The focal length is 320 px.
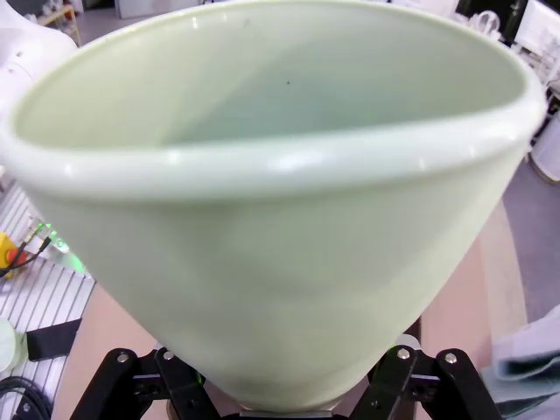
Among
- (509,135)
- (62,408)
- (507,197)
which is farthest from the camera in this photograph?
(507,197)

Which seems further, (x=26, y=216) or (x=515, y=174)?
(x=515, y=174)

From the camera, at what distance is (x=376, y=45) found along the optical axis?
0.326 ft

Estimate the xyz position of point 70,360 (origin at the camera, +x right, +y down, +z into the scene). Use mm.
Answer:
(-281, 189, 320)

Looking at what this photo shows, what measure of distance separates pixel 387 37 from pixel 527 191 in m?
2.52

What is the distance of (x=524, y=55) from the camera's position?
171.3 cm

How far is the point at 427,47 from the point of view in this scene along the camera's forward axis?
3.40 inches

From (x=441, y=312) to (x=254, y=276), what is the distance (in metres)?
0.45

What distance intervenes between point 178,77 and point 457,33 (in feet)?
0.32

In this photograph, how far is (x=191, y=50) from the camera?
0.339 ft

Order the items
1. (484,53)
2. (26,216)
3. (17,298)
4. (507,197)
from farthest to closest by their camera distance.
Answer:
(507,197) > (26,216) > (17,298) > (484,53)

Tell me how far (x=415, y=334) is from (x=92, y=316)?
431mm

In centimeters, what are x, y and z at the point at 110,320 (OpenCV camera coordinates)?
(-23.0, 13.7, 36.2)

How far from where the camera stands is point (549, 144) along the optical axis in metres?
1.90

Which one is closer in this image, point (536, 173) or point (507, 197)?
point (507, 197)

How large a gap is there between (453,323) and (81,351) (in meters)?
0.52

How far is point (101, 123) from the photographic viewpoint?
87mm

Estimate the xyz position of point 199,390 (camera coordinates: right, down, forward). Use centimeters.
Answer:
(-2.4, 5.0, 8.0)

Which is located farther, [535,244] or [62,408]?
[535,244]

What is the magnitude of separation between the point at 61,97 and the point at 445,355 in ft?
0.47

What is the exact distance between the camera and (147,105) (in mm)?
101

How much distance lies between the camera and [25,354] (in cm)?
41.4

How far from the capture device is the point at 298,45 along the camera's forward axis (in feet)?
0.36
